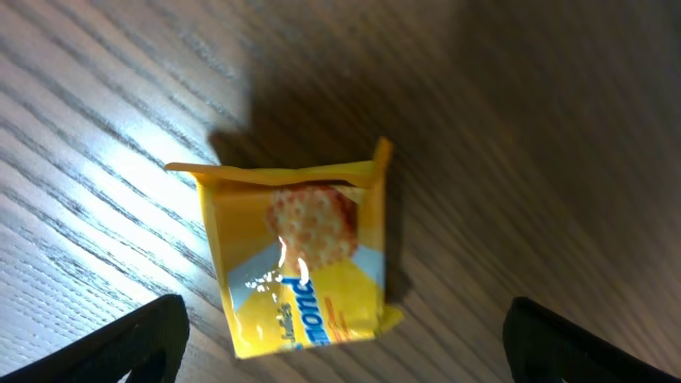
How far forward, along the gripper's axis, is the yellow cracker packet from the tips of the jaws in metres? 0.011
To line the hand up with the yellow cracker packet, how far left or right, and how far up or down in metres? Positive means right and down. [-0.012, -0.023]
